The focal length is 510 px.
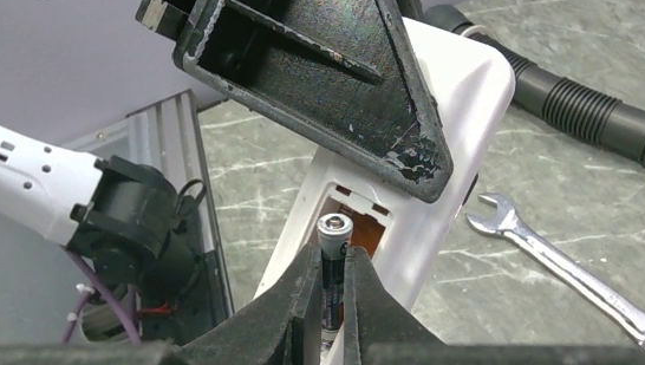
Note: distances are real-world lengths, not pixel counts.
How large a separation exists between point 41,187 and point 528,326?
39.1 centimetres

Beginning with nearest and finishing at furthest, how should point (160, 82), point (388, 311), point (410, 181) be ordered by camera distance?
point (388, 311) → point (410, 181) → point (160, 82)

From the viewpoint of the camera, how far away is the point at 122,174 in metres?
0.422

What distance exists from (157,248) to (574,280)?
0.345m

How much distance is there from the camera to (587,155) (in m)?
0.485

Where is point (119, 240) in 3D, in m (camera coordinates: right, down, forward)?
(-0.158, 0.046, 0.411)

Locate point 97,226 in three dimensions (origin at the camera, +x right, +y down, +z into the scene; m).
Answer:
(-0.169, 0.033, 0.396)

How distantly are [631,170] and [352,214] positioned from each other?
414 millimetres

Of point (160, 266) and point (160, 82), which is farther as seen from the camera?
point (160, 82)

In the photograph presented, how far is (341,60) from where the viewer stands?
0.474 feet

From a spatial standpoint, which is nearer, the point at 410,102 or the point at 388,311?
the point at 388,311

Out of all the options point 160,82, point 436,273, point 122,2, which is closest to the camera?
point 436,273

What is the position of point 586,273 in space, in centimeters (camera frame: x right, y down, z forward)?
(22.0, 7.6, 41.1)

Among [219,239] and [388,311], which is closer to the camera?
[388,311]

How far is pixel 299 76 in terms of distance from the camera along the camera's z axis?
0.500 feet

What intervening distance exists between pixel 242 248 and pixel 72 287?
0.191 meters

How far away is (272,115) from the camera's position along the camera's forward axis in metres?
0.148

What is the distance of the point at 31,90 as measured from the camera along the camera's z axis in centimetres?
66.1

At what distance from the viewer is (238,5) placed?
14.8cm

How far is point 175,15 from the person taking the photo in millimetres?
151

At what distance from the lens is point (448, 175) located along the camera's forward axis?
0.442ft

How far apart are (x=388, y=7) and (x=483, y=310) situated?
1.130 ft

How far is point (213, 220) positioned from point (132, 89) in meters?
0.252
